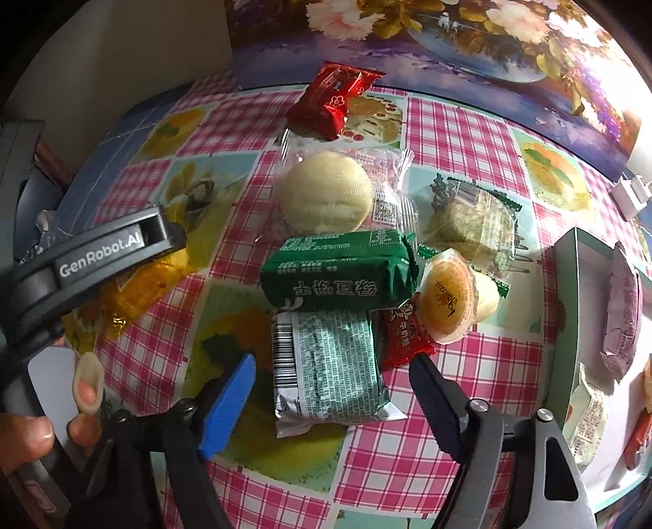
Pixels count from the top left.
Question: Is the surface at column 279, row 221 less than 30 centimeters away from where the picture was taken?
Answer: yes

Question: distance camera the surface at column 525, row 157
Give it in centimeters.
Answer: 17.6 centimeters

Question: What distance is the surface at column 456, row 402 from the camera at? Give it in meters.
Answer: 0.071 meters

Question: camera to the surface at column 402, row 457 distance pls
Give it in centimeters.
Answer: 11.7 centimeters

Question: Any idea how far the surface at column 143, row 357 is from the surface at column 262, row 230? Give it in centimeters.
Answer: 14.0 centimeters

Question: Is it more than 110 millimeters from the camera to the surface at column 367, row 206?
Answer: yes

